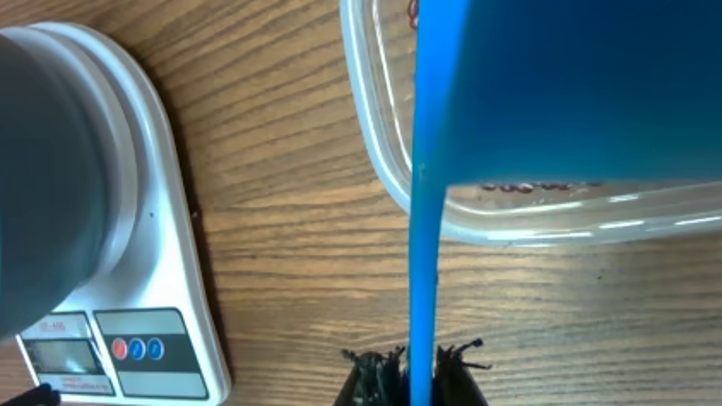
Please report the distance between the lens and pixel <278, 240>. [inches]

Looks like 11.6 in.

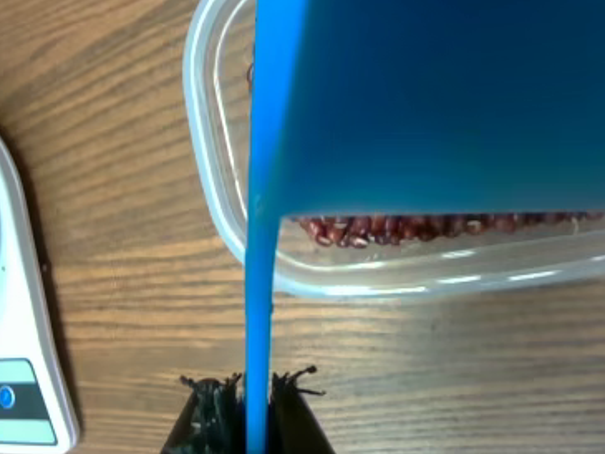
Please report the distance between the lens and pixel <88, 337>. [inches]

Looks like 11.6 in.

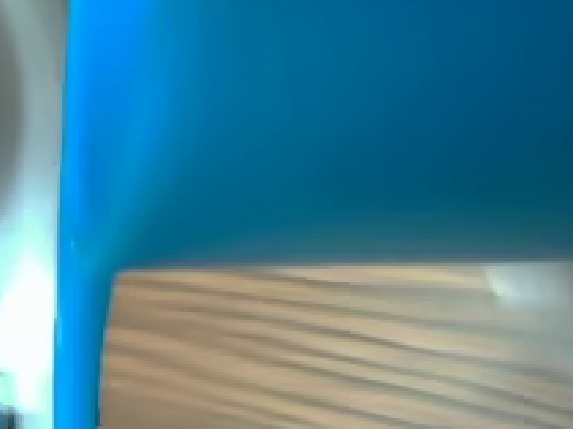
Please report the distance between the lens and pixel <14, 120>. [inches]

Looks like 10.6 in.

